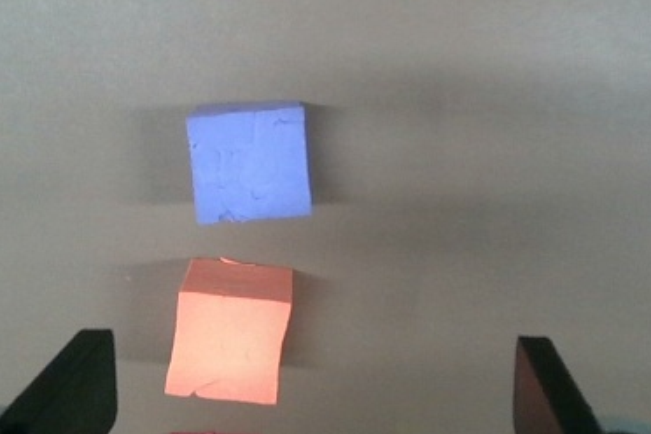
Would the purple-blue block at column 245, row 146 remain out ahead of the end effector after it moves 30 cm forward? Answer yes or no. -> No
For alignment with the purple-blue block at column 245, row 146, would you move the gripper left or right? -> Left
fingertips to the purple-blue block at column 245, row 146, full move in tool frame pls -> 50 mm left / 30 mm up / 200 mm forward
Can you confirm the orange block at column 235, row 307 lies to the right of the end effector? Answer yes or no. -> No
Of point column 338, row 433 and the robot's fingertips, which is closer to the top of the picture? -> The robot's fingertips
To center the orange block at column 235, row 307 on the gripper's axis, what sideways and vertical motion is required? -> 57 mm left / 59 mm down
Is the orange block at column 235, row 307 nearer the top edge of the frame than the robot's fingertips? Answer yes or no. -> Yes
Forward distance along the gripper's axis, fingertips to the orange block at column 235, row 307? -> 201 mm
